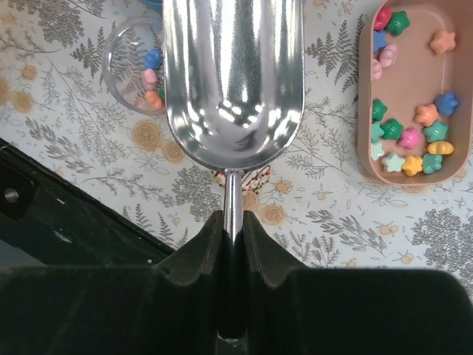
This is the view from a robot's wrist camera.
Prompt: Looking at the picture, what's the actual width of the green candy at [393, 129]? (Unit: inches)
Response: 0.8 in

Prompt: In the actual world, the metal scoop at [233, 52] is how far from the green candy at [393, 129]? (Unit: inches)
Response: 10.5 in

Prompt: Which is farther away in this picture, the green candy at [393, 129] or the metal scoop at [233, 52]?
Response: The green candy

